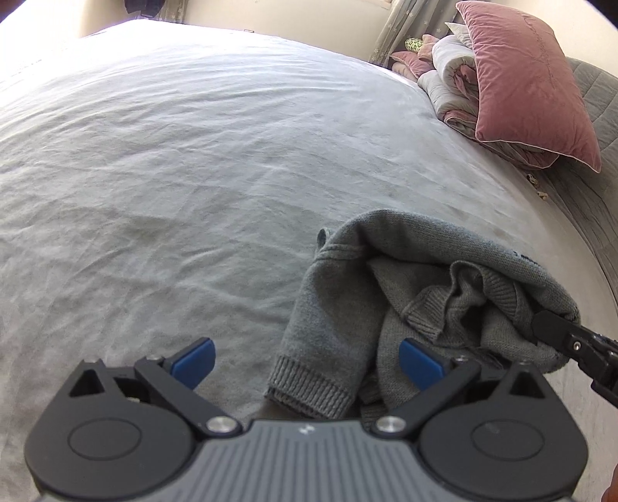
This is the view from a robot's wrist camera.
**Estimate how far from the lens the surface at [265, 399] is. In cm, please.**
15.9 cm

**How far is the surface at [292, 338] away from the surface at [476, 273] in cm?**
11.3 cm

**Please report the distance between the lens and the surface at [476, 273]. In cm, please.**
14.5 cm

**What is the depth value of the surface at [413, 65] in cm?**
133.2 cm

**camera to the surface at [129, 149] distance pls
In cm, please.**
26.1 cm

